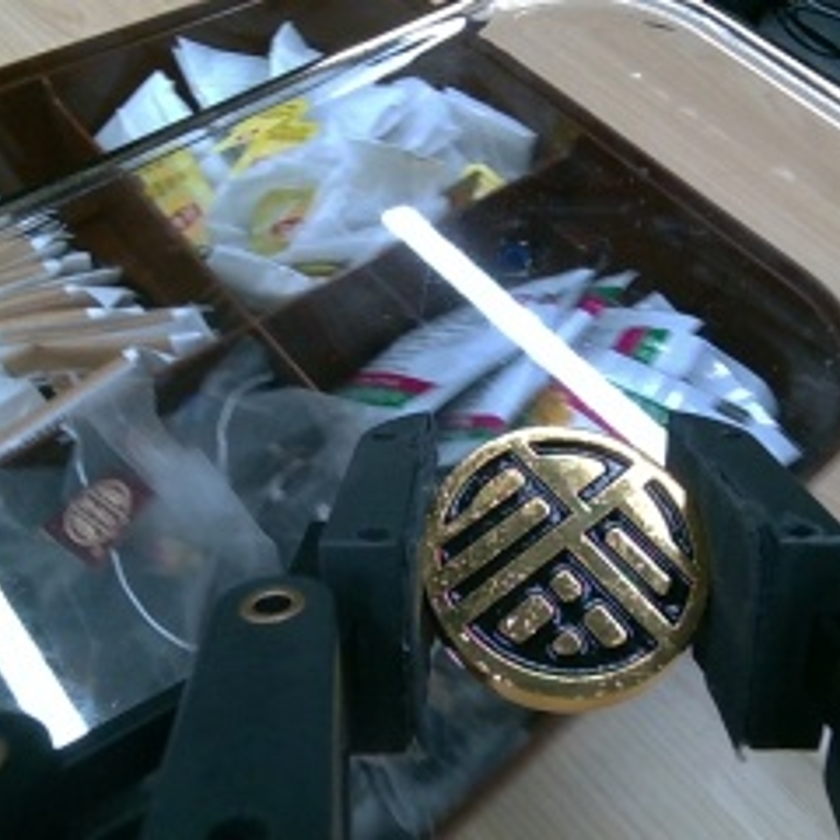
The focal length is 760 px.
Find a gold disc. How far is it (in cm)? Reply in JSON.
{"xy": [565, 568], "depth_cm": 8.5}
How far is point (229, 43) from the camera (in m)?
0.275
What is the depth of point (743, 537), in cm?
7.6
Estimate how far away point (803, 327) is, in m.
0.217
